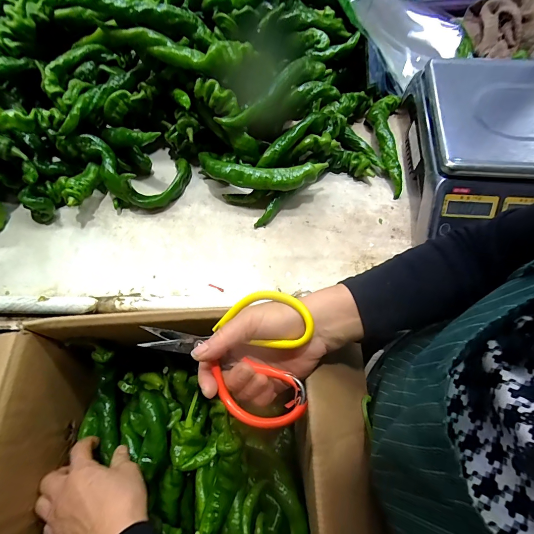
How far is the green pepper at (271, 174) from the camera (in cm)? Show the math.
Endpoints: (198, 158), (325, 170)
True size ≈ 20.5 cm
Size in pixels = √((325 - 198)² + (170 - 158)²) = 128 px
Focal length ≈ 310 px
Distance = focal length · true size / size in pixels = 310 · 20.5 / 128 = 49.6 cm
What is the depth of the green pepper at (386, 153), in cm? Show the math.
Endpoints: (392, 95), (394, 199)
True size ≈ 19.1 cm
Size in pixels = √((394 - 392)² + (199 - 95)²) = 104 px
Distance = focal length · true size / size in pixels = 310 · 19.1 / 104 = 56.9 cm
